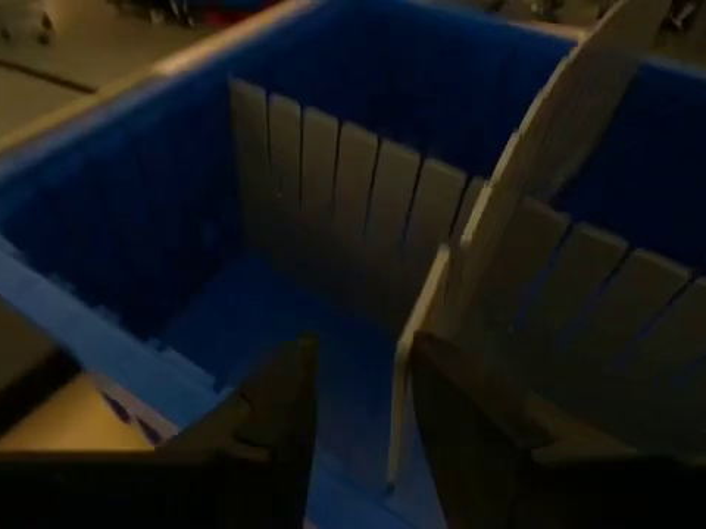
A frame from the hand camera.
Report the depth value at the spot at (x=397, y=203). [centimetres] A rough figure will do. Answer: I'd say 34 centimeters.
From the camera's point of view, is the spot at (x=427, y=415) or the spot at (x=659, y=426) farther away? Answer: The spot at (x=659, y=426) is the more distant one.
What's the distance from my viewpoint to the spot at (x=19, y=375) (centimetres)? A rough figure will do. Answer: Looks like 38 centimeters.
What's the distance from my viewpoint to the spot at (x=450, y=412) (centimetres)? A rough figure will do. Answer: Approximately 8 centimeters.
